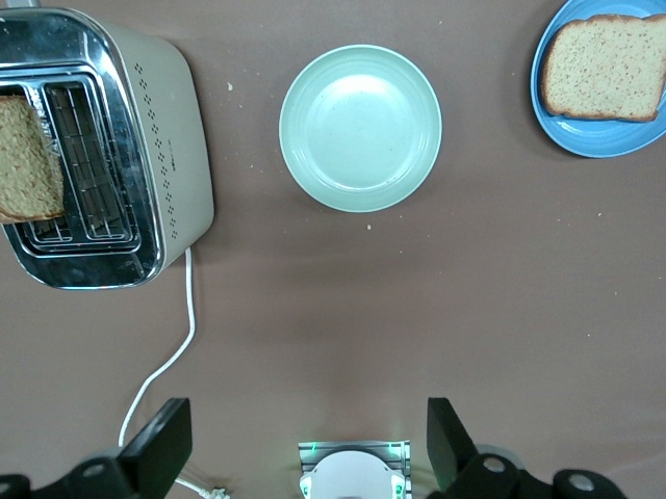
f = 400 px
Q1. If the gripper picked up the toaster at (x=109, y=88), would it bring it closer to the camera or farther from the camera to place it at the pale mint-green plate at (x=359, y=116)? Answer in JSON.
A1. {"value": "farther"}

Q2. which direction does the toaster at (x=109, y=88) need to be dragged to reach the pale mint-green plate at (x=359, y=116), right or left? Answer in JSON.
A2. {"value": "right"}

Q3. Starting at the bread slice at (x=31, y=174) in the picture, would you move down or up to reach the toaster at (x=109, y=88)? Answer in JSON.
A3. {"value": "up"}

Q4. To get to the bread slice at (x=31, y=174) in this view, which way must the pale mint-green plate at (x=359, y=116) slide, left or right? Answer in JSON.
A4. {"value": "left"}

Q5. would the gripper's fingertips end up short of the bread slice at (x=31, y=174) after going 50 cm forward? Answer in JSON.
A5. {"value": false}

